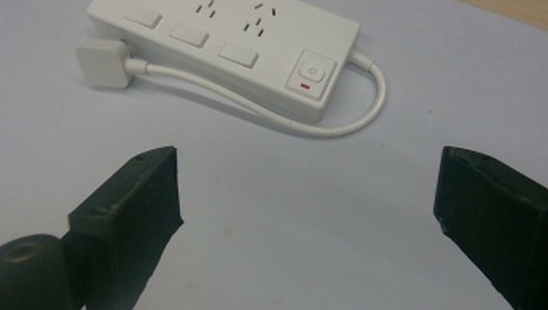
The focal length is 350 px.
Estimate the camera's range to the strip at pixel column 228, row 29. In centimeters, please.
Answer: 27.3 centimetres
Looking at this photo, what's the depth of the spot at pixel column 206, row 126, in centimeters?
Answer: 27.3 centimetres
